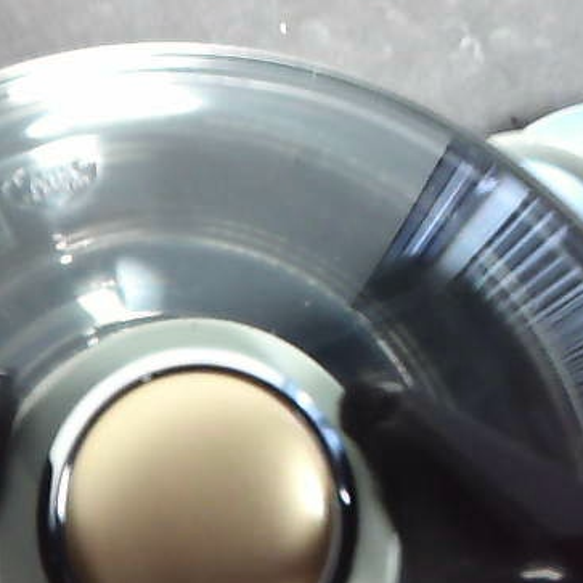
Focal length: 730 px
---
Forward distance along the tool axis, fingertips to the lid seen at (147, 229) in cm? ~10.0 centimetres.
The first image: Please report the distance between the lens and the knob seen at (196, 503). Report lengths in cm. ~11.1 centimetres.
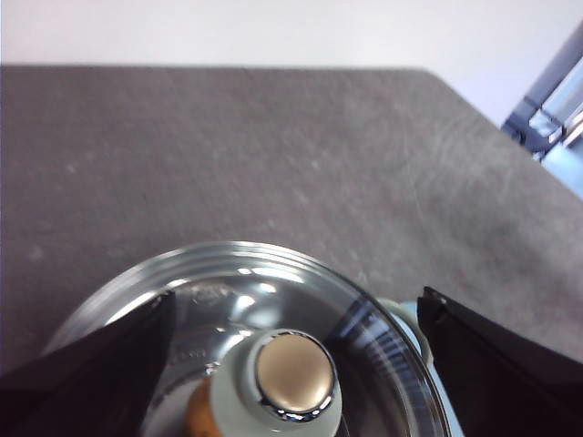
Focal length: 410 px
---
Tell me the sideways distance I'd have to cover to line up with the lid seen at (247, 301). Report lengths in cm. 4.1 centimetres left.
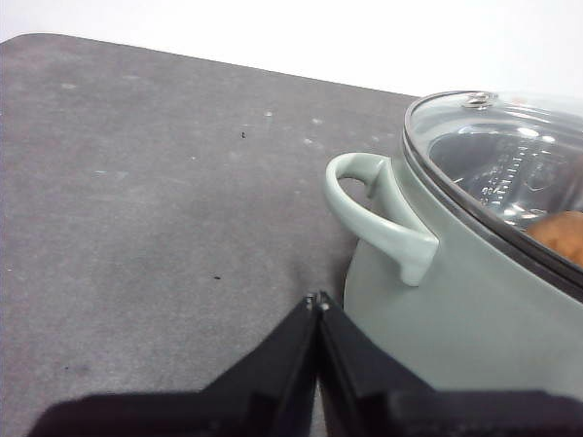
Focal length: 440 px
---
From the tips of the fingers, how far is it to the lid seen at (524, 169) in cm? ~24.3 centimetres.
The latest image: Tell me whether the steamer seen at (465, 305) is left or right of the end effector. Right.
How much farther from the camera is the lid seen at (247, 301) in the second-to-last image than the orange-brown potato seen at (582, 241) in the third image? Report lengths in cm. 9.9 centimetres.
